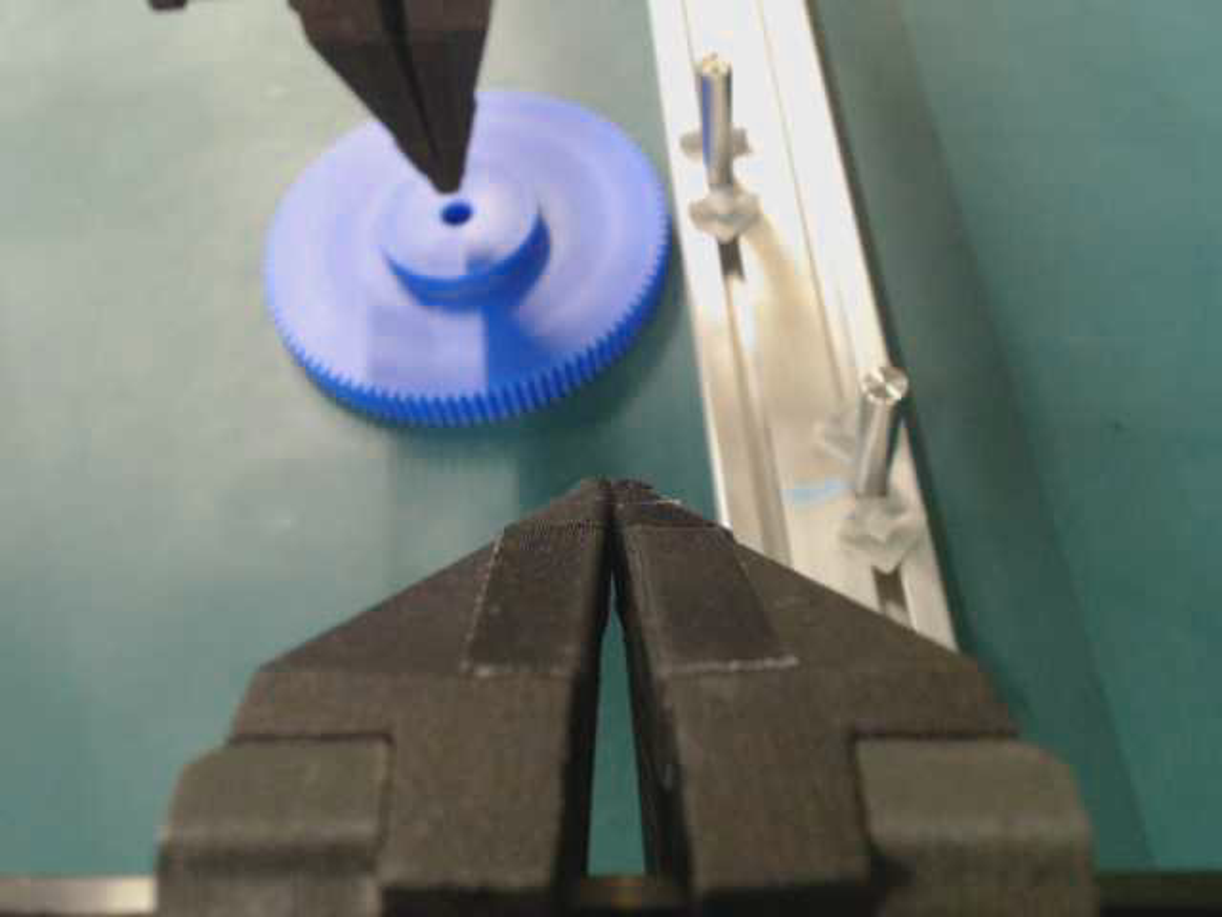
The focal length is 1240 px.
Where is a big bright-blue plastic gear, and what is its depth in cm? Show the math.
Pixel: (434, 310)
Edges: (271, 315), (666, 209)
Size in the image = sqrt((666 - 271)^2 + (315 - 209)^2) = 409 px
Physical size: about 13.2 cm
Distance from the camera = focal length * physical size / size in the image = 1240 * 13.2 / 409 = 40.0 cm
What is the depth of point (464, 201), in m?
0.399
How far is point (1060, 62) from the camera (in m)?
0.433
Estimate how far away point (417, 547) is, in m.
0.370
